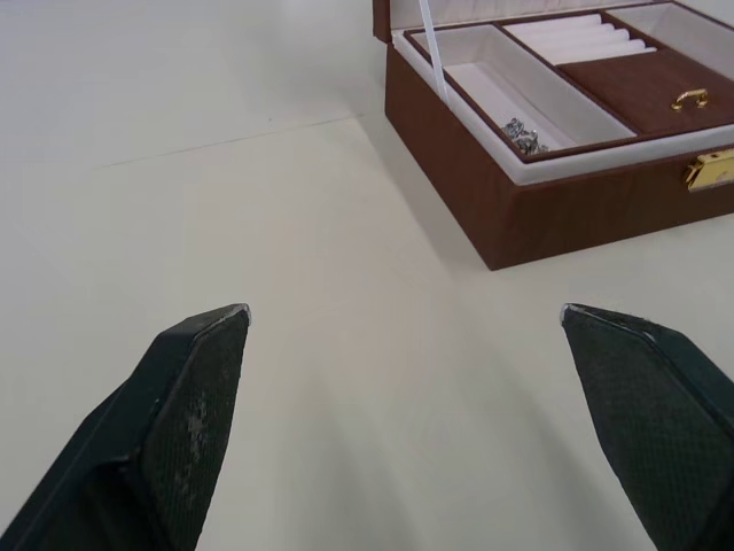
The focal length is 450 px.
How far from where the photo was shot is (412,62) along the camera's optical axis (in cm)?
27.2

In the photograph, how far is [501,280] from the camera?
22.6 centimetres

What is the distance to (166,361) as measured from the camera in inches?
2.69

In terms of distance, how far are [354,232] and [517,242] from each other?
0.285 feet

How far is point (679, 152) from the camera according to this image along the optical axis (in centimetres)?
20.9

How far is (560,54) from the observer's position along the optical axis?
0.279 metres

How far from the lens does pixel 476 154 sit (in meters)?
0.218

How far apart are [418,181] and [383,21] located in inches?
4.49

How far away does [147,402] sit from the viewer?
0.061m

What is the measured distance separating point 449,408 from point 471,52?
0.819 feet

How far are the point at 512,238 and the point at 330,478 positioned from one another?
13.2 cm

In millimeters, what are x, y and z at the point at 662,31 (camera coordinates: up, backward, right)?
(183, -336, 223)

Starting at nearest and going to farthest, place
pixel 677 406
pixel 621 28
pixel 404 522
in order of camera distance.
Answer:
pixel 677 406 < pixel 404 522 < pixel 621 28

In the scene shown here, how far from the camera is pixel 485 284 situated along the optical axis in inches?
8.85

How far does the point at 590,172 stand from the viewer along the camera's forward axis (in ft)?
0.660

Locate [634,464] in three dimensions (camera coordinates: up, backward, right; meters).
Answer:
(-0.032, -0.076, 0.046)

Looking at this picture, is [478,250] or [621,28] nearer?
[478,250]

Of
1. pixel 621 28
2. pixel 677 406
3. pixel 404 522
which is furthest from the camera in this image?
pixel 621 28

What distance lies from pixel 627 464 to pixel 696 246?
21.3 cm

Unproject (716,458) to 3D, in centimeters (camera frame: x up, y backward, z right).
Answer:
(-2.6, -6.5, 5.1)

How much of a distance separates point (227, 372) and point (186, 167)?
0.250 m

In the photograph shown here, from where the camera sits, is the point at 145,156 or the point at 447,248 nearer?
the point at 447,248

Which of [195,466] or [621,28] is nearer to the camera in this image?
[195,466]
